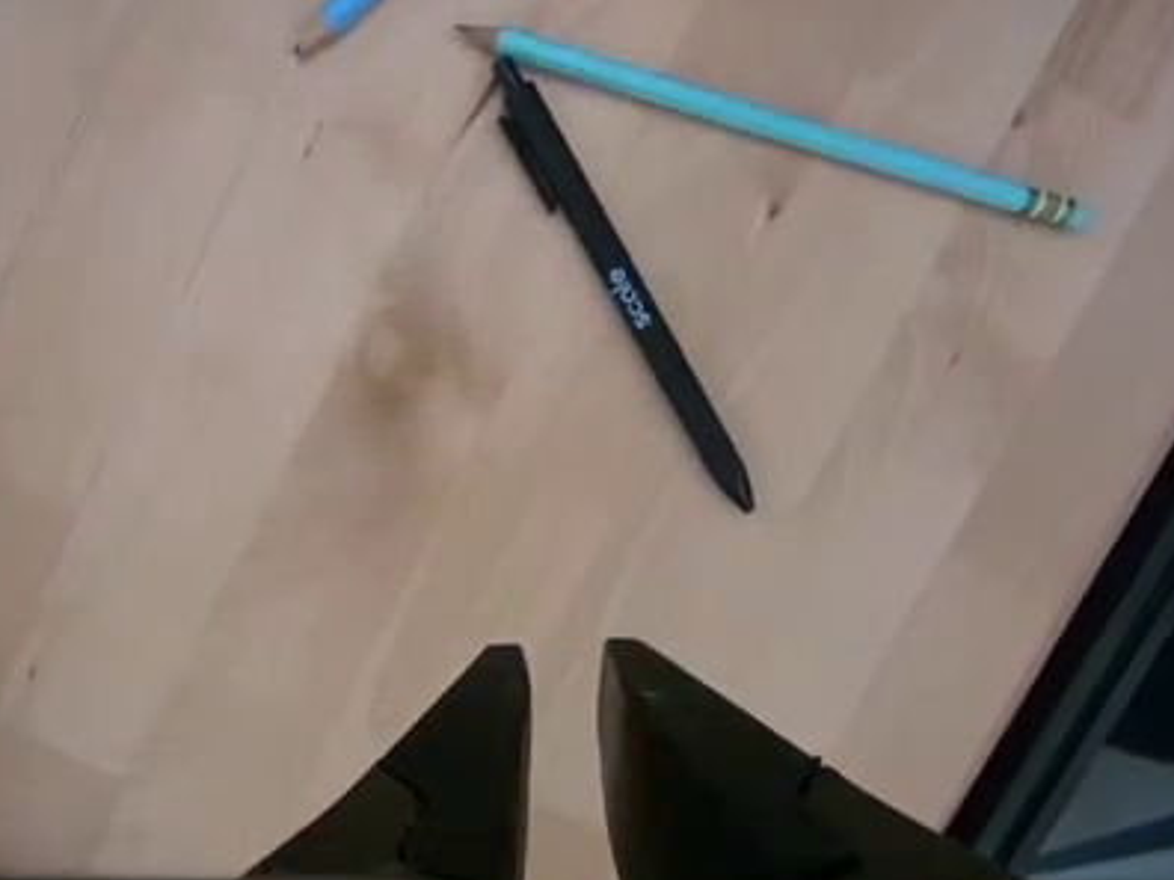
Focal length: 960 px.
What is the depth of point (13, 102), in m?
0.266
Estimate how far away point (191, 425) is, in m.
0.279
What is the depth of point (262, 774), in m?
0.293
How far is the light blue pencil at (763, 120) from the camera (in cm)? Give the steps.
Actual size ~ 19.1 cm
Opposite edges: (458, 28), (1090, 220)
Apparent size = sqrt((1090 - 458)**2 + (220 - 28)**2) = 661 px
Depth = focal length * actual size / apparent size = 960 * 19.1 / 661 = 27.7 cm
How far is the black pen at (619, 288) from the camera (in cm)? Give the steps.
Actual size ~ 14.5 cm
Opposite edges: (496, 65), (741, 509)
Apparent size = sqrt((741 - 496)**2 + (509 - 65)**2) = 507 px
Depth = focal length * actual size / apparent size = 960 * 14.5 / 507 = 27.5 cm
